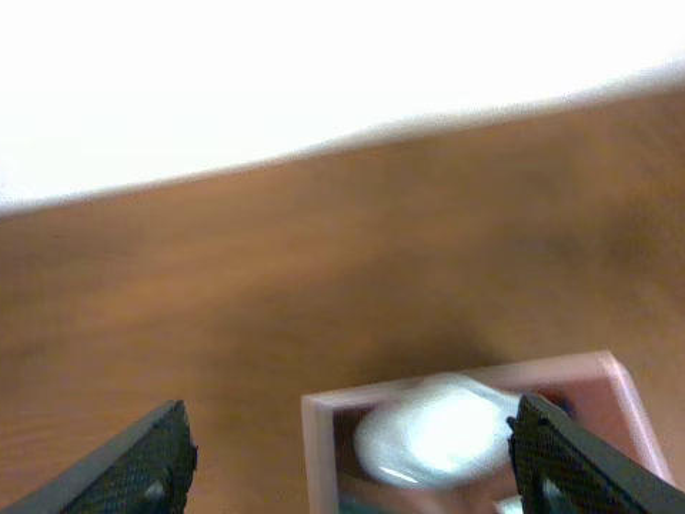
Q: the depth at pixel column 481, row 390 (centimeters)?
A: That's 20.4 cm.
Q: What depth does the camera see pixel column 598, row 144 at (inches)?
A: 18.9 in or so.
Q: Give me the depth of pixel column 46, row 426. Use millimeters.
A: Close to 362 mm.
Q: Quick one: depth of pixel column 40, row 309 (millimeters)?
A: 410 mm or so.
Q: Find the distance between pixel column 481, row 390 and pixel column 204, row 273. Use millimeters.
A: Roughly 288 mm.
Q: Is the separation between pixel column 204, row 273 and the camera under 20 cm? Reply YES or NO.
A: NO
